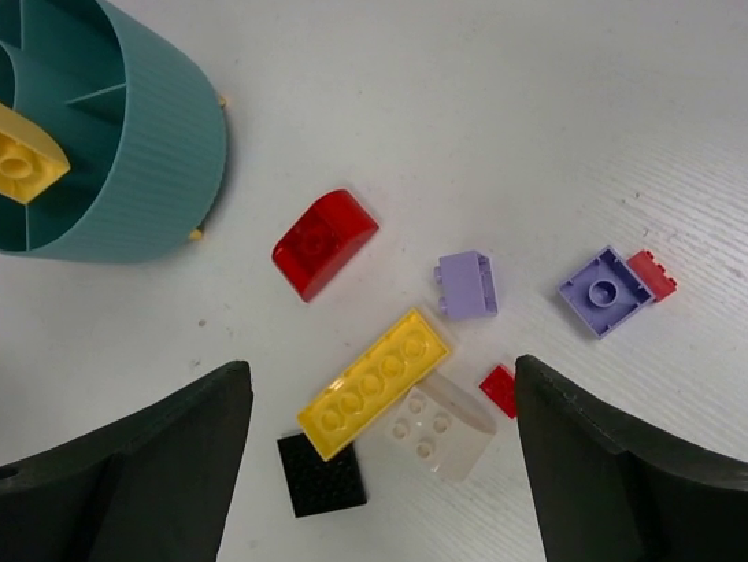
[request] Can the hand, opened 0.013m, get around the lavender cube at (604, 292)? Write 1 for yes and 0 for no.
[reply] 0
[request] How far into the scene is the lavender cube at (604, 292), counting from the camera? Round it. Tell me briefly.
[reply] 0.25m.
